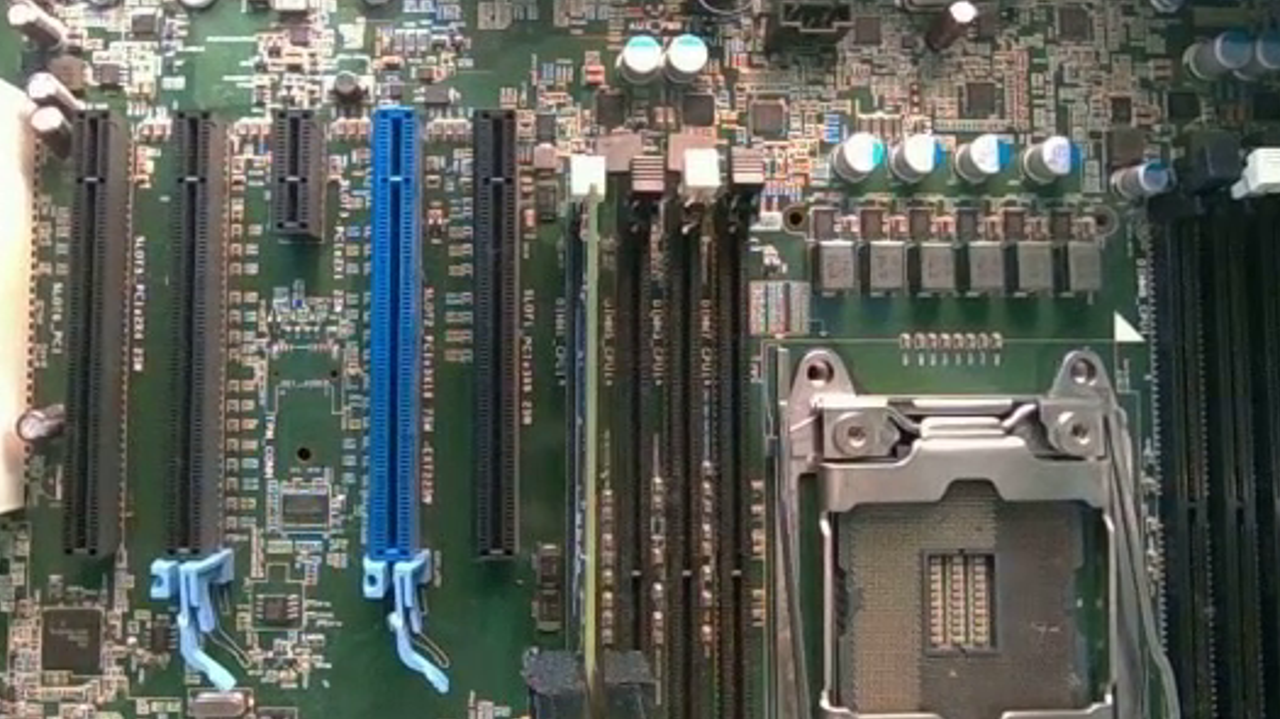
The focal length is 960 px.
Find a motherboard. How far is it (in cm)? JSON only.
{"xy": [396, 342], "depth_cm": 19.2}
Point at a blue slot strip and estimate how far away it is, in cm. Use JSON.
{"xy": [396, 566], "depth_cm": 18.6}
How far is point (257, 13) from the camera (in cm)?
20.4
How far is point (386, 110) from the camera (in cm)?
19.4
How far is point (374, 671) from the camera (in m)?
0.20
